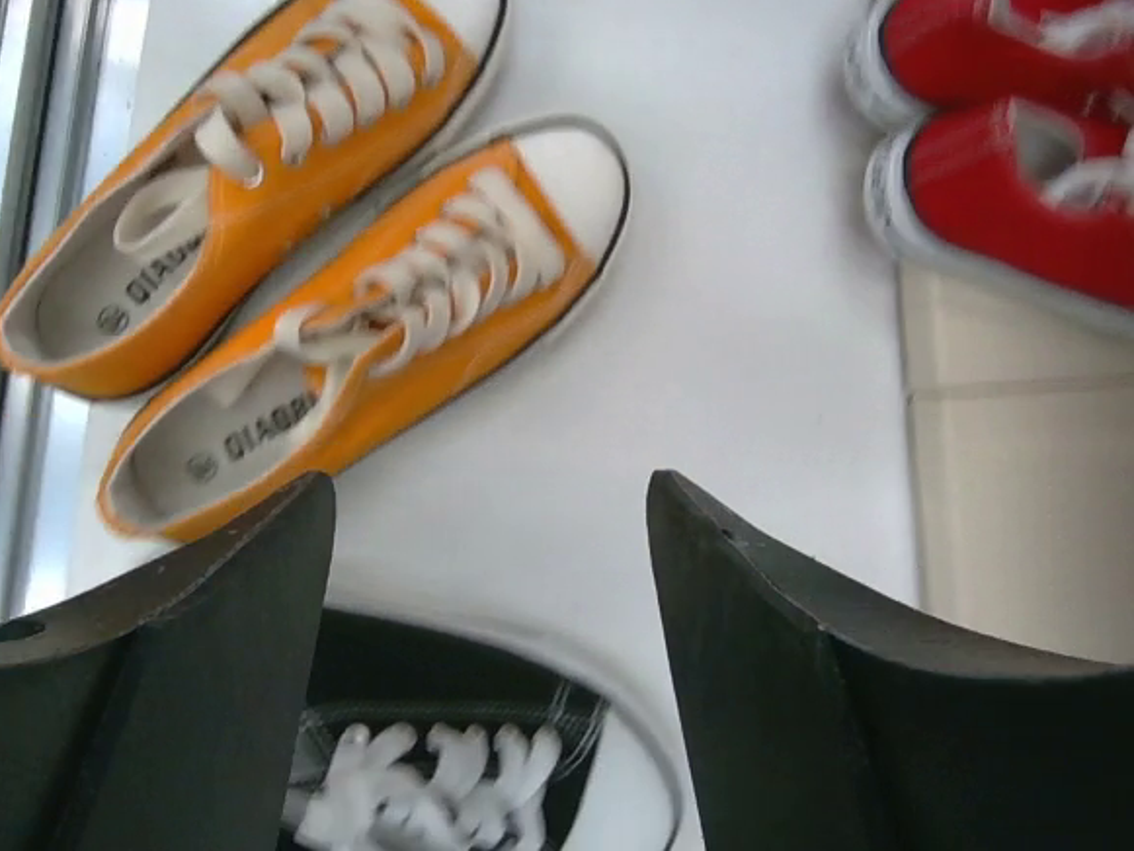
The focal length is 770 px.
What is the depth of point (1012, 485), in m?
0.383
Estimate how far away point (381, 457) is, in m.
0.334
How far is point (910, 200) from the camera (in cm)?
33.6
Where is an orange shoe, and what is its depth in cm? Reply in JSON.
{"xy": [364, 71], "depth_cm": 28.0}
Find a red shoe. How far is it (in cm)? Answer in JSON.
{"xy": [1006, 196], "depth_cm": 31.4}
